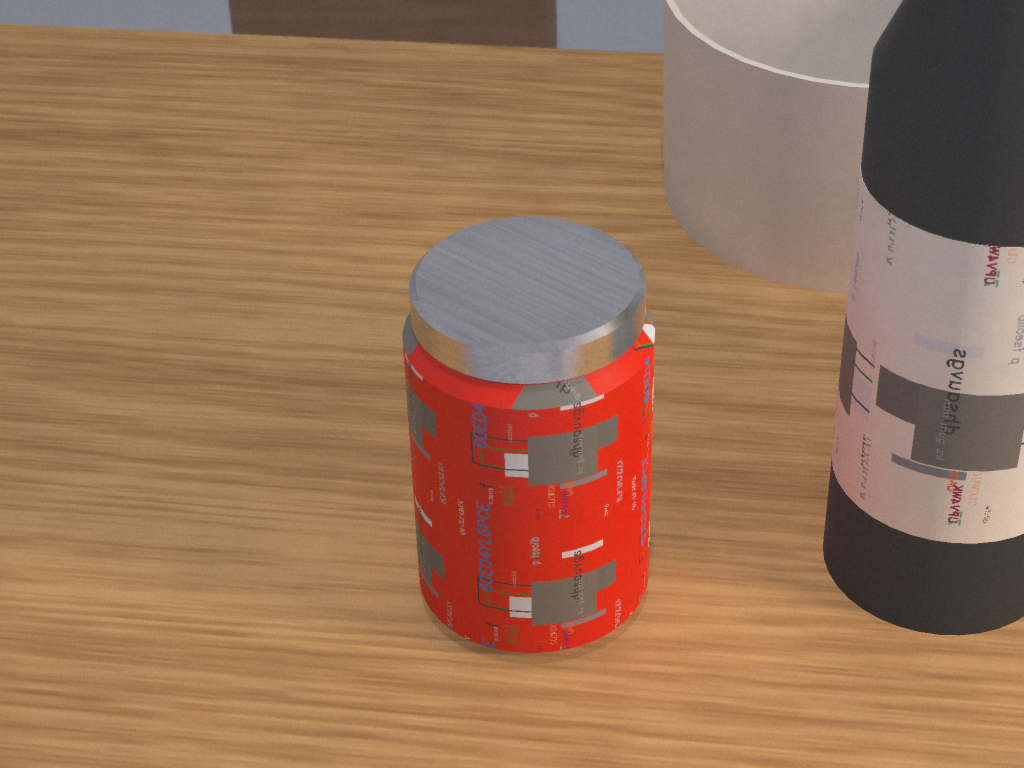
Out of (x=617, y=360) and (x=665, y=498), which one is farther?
(x=665, y=498)

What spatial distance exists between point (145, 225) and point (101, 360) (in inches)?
3.80

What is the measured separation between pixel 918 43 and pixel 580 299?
0.392ft

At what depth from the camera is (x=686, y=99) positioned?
782 mm

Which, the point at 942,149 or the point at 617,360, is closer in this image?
the point at 942,149

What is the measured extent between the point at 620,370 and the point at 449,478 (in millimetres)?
63

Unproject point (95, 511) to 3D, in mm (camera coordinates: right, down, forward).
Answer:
(-147, 45, 687)

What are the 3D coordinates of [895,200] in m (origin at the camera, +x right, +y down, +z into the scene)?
(0.108, -0.052, 0.549)

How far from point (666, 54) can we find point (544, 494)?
0.919 ft

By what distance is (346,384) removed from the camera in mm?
742

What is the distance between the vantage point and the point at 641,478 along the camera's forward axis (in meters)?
0.602

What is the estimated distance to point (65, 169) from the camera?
0.873 m

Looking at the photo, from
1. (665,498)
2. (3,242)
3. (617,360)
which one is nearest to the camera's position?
(617,360)

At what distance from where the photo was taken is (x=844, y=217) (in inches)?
29.90

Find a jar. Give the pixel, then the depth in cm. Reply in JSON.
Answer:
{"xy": [530, 431], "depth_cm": 56.4}

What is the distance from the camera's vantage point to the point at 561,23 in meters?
2.866

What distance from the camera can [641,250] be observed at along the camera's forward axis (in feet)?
2.659

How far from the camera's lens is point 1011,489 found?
593 mm
